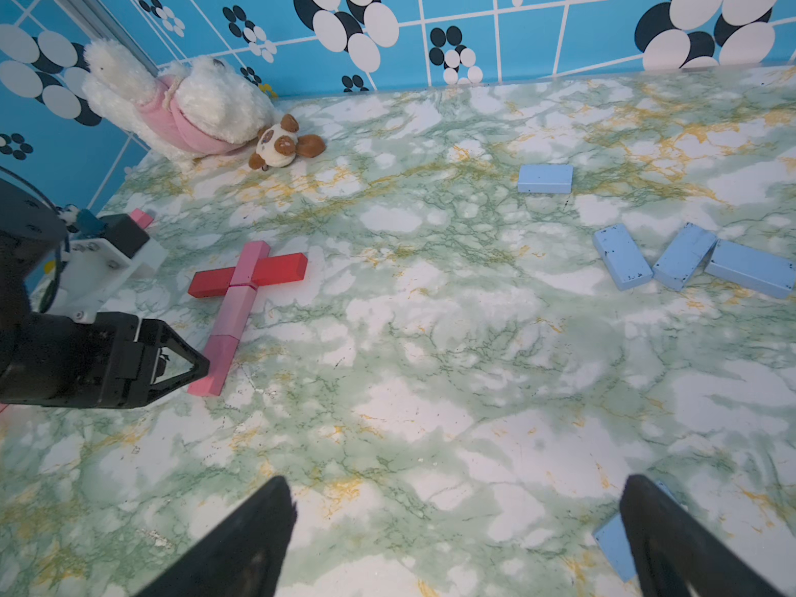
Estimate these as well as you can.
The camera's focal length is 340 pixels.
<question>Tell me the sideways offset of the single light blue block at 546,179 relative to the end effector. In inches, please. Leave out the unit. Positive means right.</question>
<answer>4.2</answer>
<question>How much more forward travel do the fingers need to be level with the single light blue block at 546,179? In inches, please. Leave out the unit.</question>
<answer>13.5</answer>
